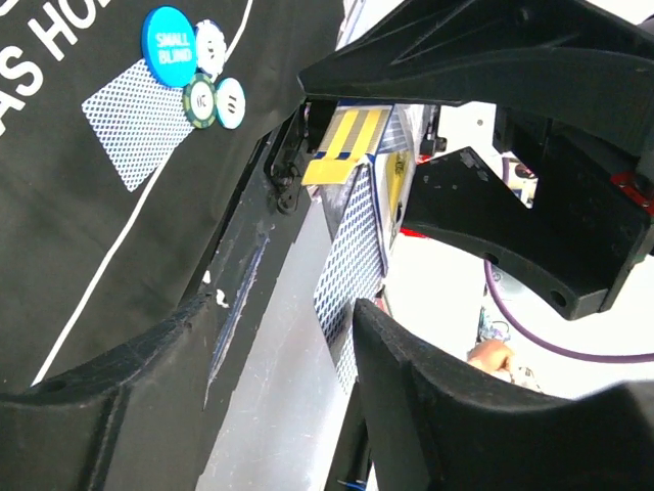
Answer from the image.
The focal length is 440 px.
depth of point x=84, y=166 Approx. 241 mm
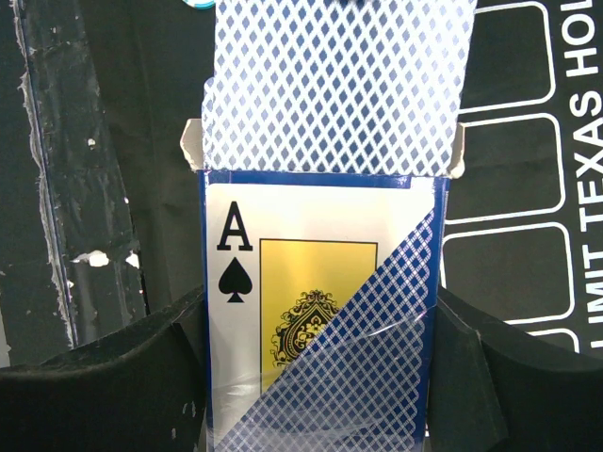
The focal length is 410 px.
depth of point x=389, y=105 Approx. 101 mm
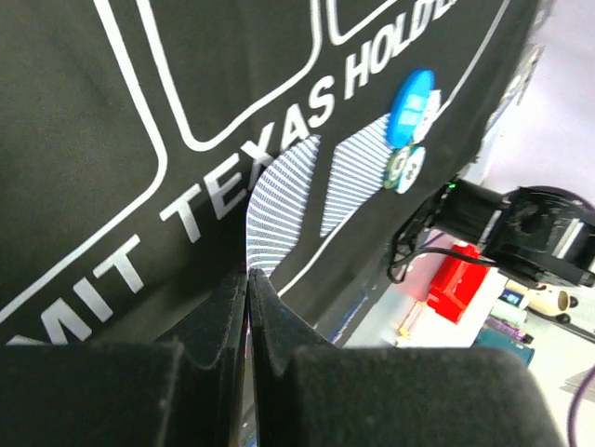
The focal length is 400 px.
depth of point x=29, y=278 Approx. 95 mm
